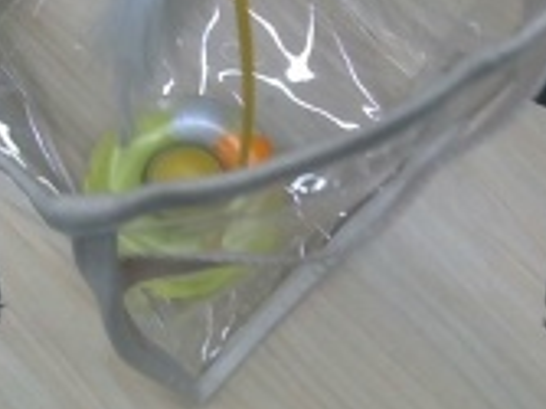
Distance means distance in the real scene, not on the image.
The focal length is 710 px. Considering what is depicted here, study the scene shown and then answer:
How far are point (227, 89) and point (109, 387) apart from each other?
15.8 centimetres

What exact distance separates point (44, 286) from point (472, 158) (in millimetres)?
226

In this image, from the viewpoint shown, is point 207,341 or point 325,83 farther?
point 325,83

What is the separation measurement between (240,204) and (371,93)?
0.092 m

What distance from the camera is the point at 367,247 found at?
36.3 cm

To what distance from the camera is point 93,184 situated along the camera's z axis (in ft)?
1.143

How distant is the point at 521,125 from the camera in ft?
1.264

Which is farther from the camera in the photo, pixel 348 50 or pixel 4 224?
pixel 348 50

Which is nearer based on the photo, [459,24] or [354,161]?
[354,161]

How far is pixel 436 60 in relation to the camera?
1.255 feet

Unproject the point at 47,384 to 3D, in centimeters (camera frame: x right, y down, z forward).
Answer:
(-10.7, 8.5, 33.2)

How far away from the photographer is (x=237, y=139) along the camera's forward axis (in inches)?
14.14

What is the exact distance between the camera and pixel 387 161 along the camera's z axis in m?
0.358

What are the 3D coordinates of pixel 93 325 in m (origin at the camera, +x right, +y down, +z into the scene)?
(-0.087, 0.058, 0.339)

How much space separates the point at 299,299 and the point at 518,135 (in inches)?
5.74

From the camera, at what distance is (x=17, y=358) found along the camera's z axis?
13.07 inches

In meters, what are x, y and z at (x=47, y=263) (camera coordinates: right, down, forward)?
(-0.110, 0.029, 0.340)

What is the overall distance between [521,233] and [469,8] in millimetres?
124

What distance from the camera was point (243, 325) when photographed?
1.134 feet

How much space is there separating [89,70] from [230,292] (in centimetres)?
13.4

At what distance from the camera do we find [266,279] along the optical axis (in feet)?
1.145
